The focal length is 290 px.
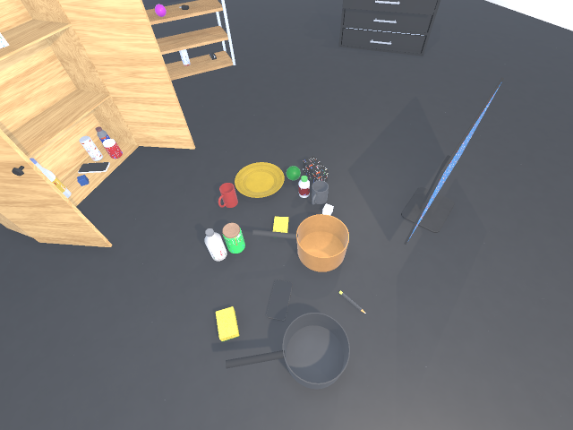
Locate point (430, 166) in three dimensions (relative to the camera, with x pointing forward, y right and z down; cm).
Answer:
(146.9, 72.9, -24.7)

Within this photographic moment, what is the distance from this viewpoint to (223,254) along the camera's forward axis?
3.834ft

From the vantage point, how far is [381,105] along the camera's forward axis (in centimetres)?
182.1

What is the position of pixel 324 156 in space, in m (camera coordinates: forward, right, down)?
(1.550, 0.203, -0.314)

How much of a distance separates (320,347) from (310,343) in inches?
1.34

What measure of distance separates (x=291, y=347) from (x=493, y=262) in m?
0.845

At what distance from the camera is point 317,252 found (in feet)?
3.890

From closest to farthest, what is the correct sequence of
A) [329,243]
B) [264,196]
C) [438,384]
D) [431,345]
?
[438,384]
[431,345]
[329,243]
[264,196]

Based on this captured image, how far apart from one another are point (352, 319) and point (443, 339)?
30.0 cm

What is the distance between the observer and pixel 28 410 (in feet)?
2.922

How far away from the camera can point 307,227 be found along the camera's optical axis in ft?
3.931

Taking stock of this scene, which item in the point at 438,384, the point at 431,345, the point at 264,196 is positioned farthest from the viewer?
the point at 264,196

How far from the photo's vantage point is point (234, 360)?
82.4cm

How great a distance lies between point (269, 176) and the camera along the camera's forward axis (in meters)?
1.470

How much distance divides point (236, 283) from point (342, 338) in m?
0.438

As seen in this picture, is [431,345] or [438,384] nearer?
[438,384]

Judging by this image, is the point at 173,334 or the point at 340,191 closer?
the point at 173,334

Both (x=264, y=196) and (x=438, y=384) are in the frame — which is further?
(x=264, y=196)

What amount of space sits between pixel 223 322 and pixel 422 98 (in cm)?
176.4

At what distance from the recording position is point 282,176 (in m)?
1.442

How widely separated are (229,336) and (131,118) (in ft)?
4.052

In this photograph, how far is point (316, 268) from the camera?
1117 millimetres

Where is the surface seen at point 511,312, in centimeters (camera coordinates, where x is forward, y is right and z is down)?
(101.0, 78.4, 33.8)
